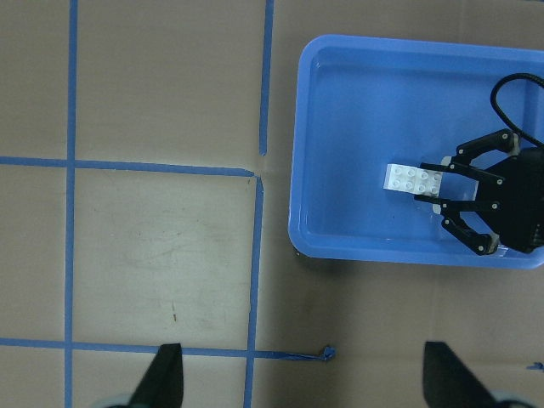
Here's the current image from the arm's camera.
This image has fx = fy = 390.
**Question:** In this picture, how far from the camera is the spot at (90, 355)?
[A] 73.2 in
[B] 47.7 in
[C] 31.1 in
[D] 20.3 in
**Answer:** D

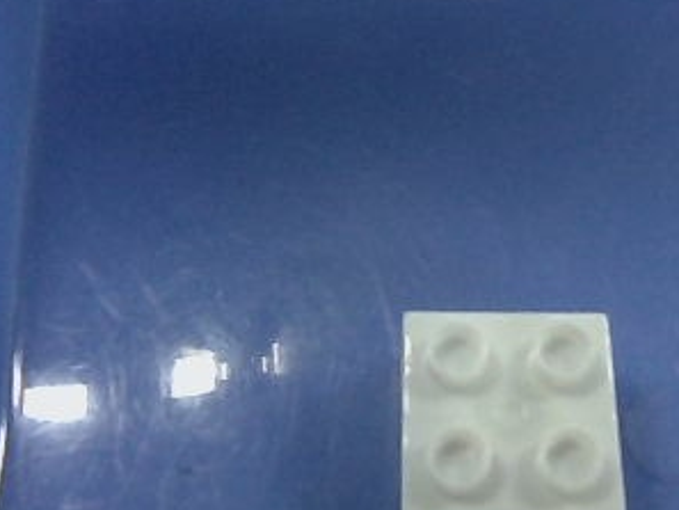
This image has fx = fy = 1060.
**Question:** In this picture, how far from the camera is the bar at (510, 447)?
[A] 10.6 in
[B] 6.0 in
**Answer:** B

